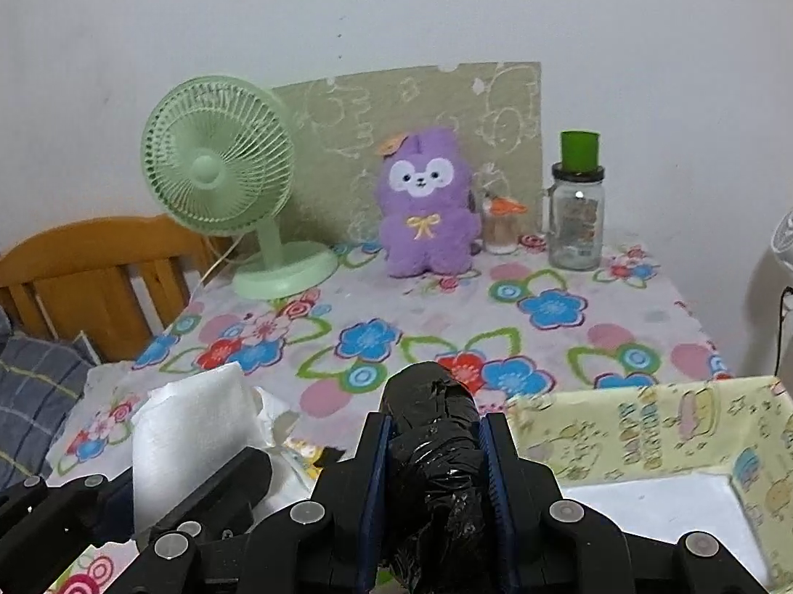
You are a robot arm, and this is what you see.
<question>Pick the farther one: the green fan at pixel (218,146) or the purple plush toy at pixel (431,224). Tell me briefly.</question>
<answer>That's the purple plush toy.</answer>
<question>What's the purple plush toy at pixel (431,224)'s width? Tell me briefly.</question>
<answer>Close to 12.6 cm.</answer>
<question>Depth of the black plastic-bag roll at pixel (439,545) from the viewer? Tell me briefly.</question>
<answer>About 8.9 cm.</answer>
